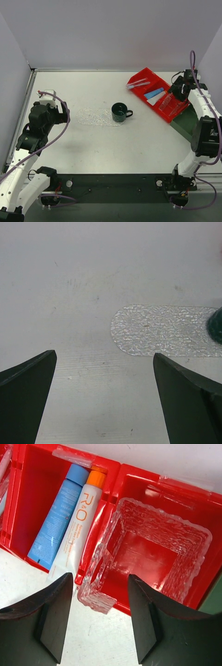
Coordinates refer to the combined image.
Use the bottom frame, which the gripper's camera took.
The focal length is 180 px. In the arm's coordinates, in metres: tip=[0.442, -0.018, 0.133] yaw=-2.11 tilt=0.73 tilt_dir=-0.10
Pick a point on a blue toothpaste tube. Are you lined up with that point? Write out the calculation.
Blue toothpaste tube: pixel (57, 520)
Spot straight below the gripper: (131, 549)
Offset right in the picture ≈ -0.098 m
Offset up in the picture ≈ 0.041 m
Picture right, in the arm's axes = (cos(yaw), sin(yaw)) = (cos(-2.11), sin(-2.11)) = (-0.513, -0.858)
Picture up, in the arm's axes = (-sin(yaw), cos(yaw)) = (0.858, -0.513)
Move = offset right × picture right + offset up × picture up = -0.098 × (-0.513, -0.858) + 0.041 × (0.858, -0.513) = (0.085, 0.063) m
New position = tip + move = (0.442, -0.018) + (0.085, 0.063) = (0.527, 0.045) m
Length of the move = √(0.085² + 0.063²) = 0.106 m
Lined up (within 0.02 m)? 0.106 ≥ 0.02, so no
